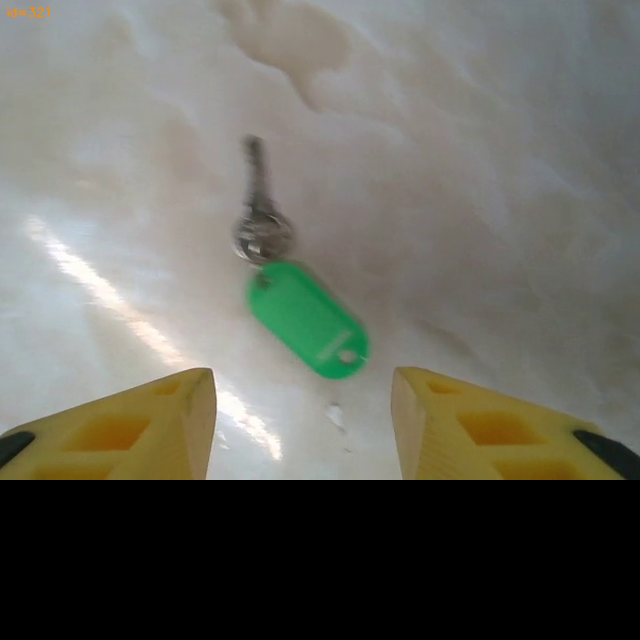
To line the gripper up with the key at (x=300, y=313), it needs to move 0.1 centimetres left.
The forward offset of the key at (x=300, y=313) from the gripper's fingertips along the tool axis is 4.4 centimetres.
